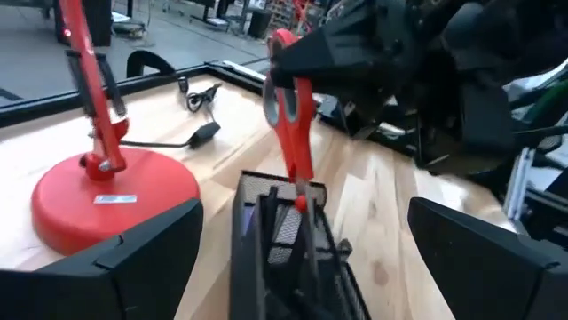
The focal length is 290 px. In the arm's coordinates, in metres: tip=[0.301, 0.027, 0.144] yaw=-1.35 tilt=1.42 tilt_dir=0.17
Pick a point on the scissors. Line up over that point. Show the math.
Scissors: at (288, 114)
Where the gripper would land: below the picture
Offset right in the picture: about -0.011 m
Offset up in the picture: about 0.089 m
Picture right, in the arm's axes = (cos(yaw), sin(yaw)) = (cos(-1.35), sin(-1.35)) = (0.219, -0.976)
Picture up, in the arm's axes = (-sin(yaw), cos(yaw)) = (0.976, 0.219)
Move = offset right * picture right + offset up * picture up = -0.011 * (0.219, -0.976) + 0.089 * (0.976, 0.219) = (0.084, 0.030) m
New position = tip + move = (0.301, 0.027) + (0.084, 0.030) = (0.385, 0.057) m
Distance to move = sqrt(0.084^2 + 0.030^2) = 0.089 m
Lined up to begin with (within 0.02 m)? 0.089 >= 0.02, so no
